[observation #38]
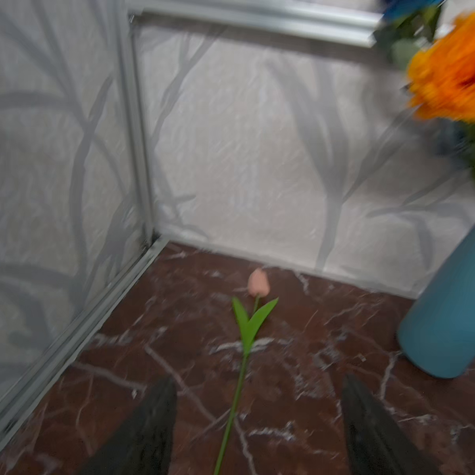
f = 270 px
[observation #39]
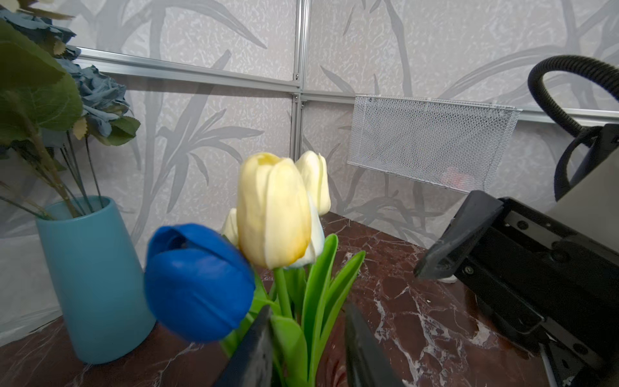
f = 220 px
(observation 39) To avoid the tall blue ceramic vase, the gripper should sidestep right.
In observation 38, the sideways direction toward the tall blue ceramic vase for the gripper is right.
